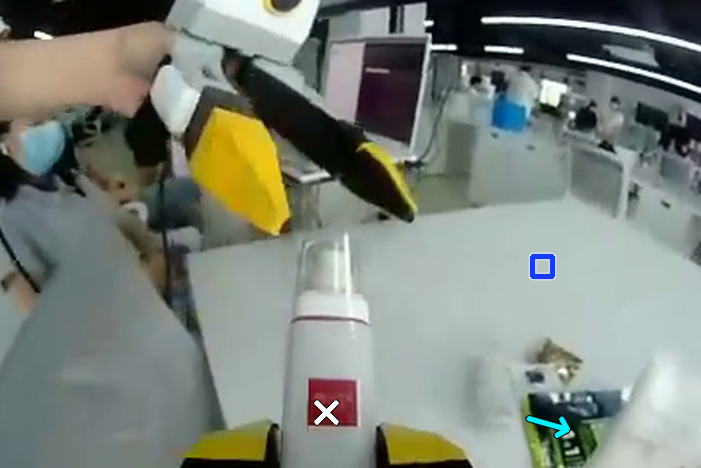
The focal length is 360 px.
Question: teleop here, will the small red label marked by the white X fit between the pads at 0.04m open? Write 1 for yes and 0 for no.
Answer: 1

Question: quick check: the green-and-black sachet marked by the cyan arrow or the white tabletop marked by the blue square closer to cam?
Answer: The green-and-black sachet.

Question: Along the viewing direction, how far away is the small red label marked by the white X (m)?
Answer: About 0.101m.

